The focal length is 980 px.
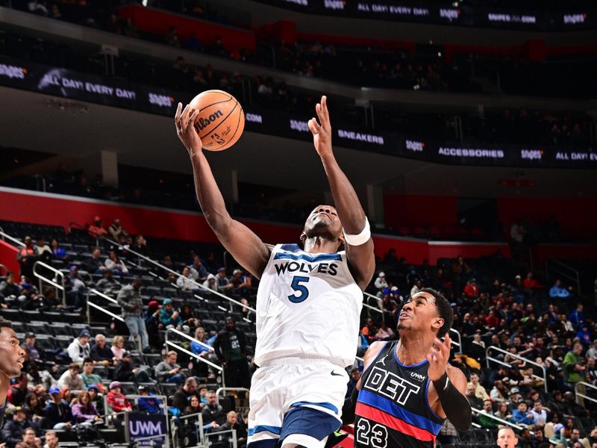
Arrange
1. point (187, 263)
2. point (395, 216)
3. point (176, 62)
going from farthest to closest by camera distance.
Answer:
point (395, 216) → point (176, 62) → point (187, 263)

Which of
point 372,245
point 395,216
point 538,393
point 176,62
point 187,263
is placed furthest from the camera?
point 395,216

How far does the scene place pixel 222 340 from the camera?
647 inches

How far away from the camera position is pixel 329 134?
5172 mm

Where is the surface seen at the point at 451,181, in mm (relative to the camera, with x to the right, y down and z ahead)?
(5463, -1509, 35250)

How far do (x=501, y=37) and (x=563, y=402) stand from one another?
20289 millimetres

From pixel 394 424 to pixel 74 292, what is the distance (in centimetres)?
1288

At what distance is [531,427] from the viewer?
17.5 meters

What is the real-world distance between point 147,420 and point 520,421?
7.82 m

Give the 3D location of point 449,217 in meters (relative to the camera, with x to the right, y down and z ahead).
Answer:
(5.62, -0.24, 36.62)

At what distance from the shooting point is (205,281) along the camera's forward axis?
851 inches

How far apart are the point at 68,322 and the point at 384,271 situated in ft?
38.2

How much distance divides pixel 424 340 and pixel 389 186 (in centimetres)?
2857

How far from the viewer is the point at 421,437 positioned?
585cm

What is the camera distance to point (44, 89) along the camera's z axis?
77.0 feet

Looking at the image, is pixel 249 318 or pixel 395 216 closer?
pixel 249 318

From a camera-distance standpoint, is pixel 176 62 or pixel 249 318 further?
pixel 176 62

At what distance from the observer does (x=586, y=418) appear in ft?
64.4

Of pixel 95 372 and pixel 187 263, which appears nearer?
pixel 95 372

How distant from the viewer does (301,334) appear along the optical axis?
5.22 metres

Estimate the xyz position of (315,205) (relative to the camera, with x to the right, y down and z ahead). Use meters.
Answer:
(0.54, -0.59, 31.88)

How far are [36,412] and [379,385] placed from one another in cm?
763

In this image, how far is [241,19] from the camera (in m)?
33.6
